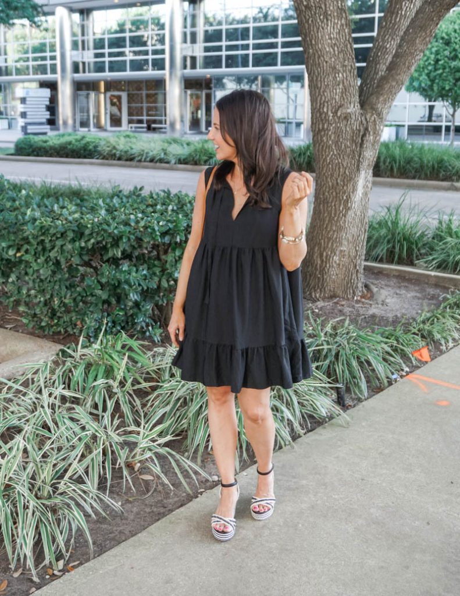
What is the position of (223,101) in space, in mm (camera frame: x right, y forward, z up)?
(-29, 2945, 817)

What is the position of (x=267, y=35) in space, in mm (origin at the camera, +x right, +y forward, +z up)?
(1897, 35500, 13145)

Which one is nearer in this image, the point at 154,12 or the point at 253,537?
the point at 253,537

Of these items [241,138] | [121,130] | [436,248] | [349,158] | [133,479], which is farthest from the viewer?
[121,130]

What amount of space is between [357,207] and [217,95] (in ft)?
109

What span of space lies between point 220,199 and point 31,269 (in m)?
2.53

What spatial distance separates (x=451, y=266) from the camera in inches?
308

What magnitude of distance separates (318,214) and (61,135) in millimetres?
22811

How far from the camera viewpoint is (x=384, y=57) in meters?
6.61

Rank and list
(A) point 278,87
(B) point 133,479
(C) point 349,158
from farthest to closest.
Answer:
(A) point 278,87
(C) point 349,158
(B) point 133,479

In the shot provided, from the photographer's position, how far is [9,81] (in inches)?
1800

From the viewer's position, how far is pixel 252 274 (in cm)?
295

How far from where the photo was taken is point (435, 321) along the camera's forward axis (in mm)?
6113

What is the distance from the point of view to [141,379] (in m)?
4.45

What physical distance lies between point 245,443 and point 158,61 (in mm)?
38048

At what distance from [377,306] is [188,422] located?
10.2 ft

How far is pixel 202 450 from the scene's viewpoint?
383cm

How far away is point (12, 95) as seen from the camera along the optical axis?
4666 cm

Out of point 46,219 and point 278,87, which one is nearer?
point 46,219

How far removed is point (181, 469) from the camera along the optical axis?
373cm

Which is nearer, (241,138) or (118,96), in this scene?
(241,138)

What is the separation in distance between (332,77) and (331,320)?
2143 millimetres

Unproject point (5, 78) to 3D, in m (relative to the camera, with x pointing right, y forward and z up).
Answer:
(-14.46, 45.56, 14.10)
